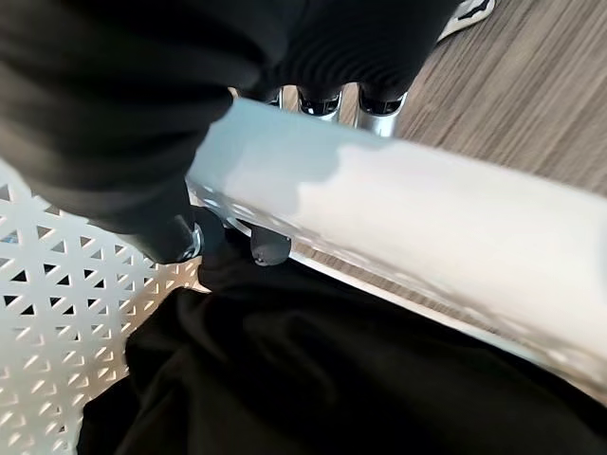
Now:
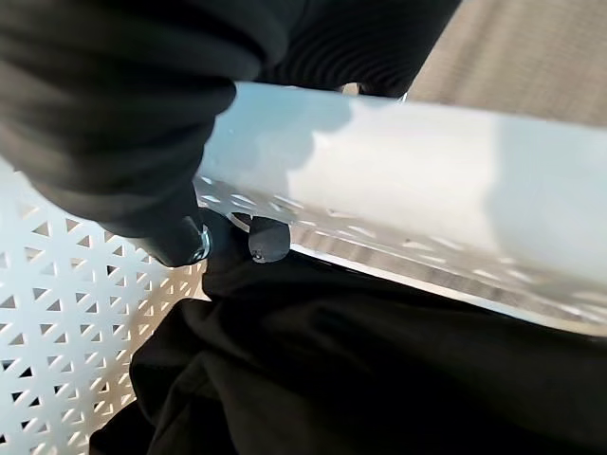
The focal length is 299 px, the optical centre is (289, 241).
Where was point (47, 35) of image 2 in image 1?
on the gripper
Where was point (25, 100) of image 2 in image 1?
on the gripper
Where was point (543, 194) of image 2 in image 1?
out of view
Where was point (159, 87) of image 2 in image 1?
on the gripper
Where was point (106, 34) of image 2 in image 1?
on the gripper
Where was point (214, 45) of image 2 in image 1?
on the gripper
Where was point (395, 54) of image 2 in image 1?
on the gripper
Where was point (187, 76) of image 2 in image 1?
on the gripper
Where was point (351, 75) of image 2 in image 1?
on the gripper
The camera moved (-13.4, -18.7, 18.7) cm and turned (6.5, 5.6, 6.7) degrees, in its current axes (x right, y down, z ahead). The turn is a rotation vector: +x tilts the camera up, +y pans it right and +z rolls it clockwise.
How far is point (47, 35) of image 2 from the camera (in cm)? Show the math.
Same point in image 1: it moves with the camera, so can't triangulate
Estimated depth: about 4.0 cm
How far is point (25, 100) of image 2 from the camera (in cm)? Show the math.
Same point in image 1: it moves with the camera, so can't triangulate
Estimated depth: about 4.5 cm
